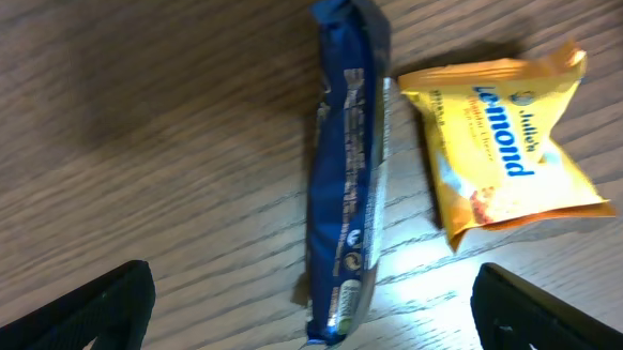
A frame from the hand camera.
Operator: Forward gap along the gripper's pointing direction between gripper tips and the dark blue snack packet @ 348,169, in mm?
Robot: 46 millimetres
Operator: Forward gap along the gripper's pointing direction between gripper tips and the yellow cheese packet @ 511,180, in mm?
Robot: 45 millimetres
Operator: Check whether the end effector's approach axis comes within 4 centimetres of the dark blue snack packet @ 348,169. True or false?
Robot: true
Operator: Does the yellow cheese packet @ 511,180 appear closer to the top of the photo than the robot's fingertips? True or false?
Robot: true
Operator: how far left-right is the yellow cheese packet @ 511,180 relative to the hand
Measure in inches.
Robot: 3.1 inches right
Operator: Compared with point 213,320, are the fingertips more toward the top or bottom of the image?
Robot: top
